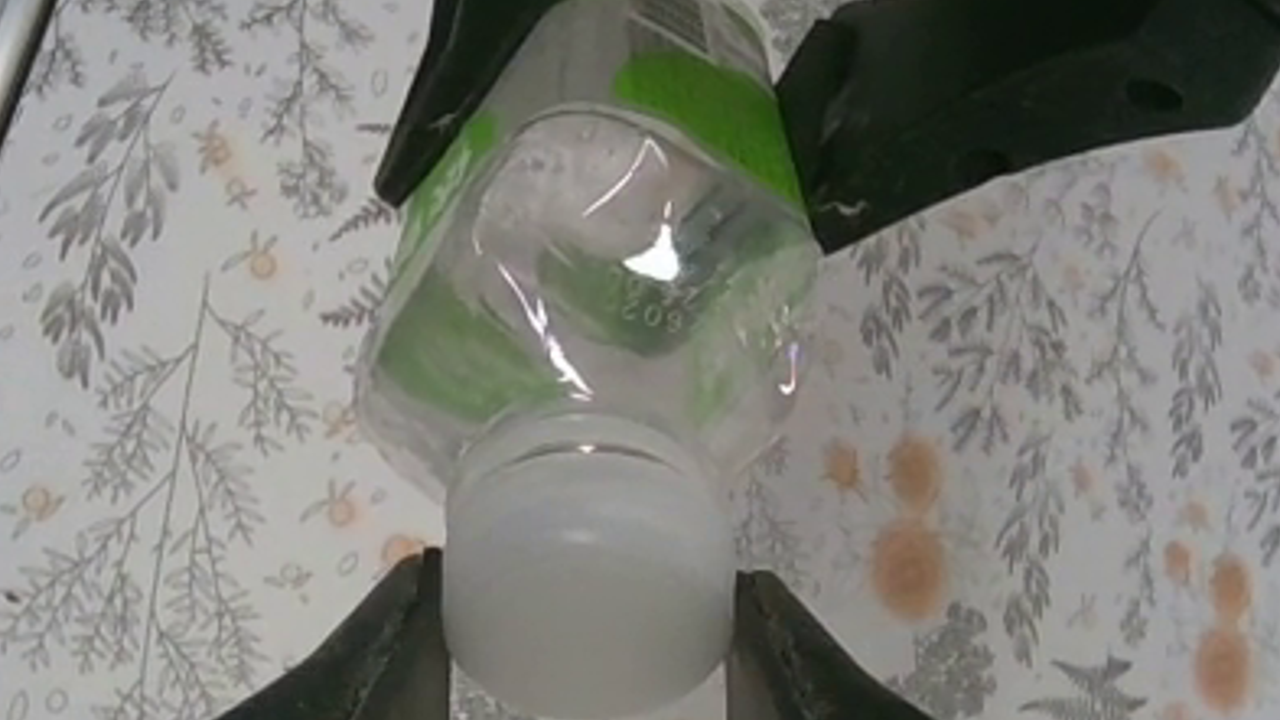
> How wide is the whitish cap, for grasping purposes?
Maybe 33 millimetres.
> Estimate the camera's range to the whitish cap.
Maybe 140 millimetres.
